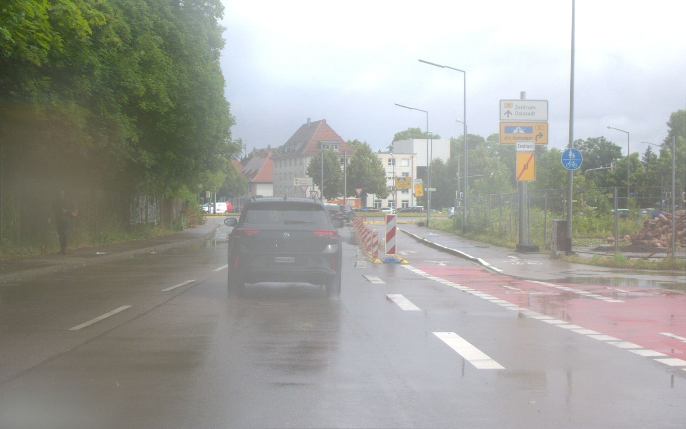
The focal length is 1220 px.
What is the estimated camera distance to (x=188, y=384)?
9.82 meters

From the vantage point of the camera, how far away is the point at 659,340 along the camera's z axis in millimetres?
13531

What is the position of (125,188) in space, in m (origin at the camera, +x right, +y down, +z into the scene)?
(-8.93, -0.90, 50.86)

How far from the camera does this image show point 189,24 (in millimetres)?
47956

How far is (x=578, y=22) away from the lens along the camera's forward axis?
128ft

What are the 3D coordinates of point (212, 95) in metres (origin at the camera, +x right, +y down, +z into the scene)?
(-5.18, -4.58, 49.19)

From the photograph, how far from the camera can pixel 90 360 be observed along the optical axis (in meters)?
11.5

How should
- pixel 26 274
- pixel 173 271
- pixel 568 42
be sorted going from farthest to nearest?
pixel 568 42
pixel 26 274
pixel 173 271

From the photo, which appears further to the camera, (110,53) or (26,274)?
(110,53)

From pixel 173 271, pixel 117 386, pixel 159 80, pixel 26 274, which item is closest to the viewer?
pixel 117 386

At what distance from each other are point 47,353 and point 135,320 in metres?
3.53

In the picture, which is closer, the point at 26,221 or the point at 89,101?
the point at 89,101

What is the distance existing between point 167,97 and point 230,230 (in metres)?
25.2

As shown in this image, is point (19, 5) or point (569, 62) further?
point (569, 62)

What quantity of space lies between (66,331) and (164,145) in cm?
3415

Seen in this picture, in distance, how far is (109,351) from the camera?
481 inches

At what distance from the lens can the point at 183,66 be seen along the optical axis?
49.1 m

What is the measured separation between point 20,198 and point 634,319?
21476 millimetres

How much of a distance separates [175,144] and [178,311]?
33.0m

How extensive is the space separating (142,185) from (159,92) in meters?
13.7

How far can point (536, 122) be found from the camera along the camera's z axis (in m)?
39.9

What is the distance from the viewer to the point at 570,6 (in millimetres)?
39415

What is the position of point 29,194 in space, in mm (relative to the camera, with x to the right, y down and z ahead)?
(-8794, -430, 34531)
